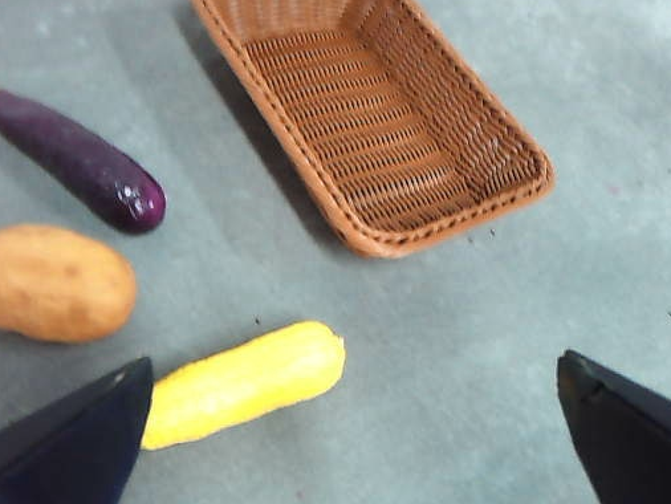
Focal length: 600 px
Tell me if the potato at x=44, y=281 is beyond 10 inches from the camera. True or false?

True.

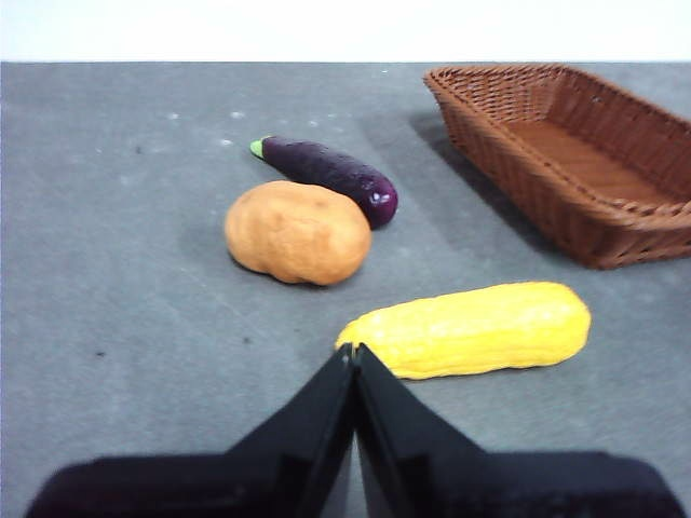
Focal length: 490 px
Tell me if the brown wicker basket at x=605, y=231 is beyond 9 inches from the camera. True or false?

True.

